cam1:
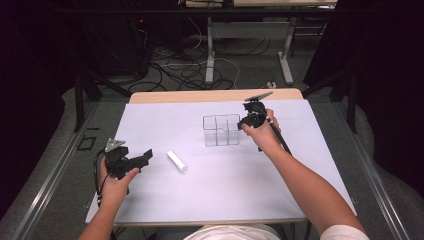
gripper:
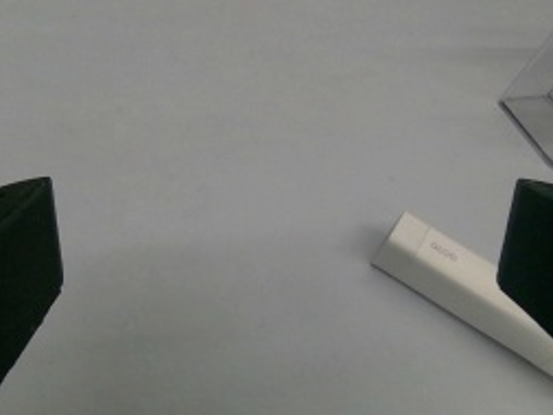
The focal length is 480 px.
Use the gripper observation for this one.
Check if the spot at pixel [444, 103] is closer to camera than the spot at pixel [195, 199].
no
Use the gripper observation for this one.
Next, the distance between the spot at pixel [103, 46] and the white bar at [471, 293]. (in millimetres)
211 mm
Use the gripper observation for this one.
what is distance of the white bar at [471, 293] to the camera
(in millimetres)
186 mm
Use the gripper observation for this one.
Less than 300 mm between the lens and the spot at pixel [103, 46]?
yes
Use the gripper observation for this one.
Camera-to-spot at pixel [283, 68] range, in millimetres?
269 mm
